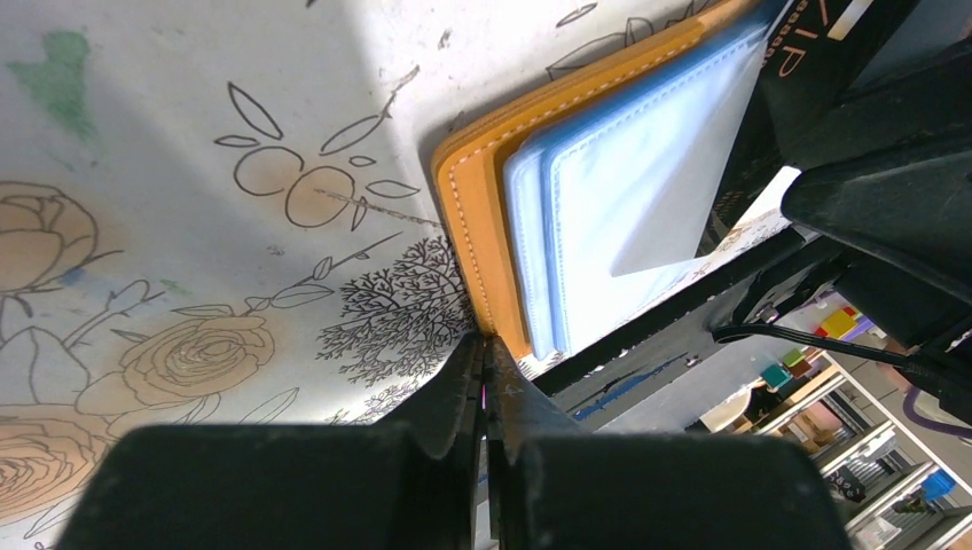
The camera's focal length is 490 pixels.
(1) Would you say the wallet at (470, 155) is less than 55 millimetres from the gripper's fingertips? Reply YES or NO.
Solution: NO.
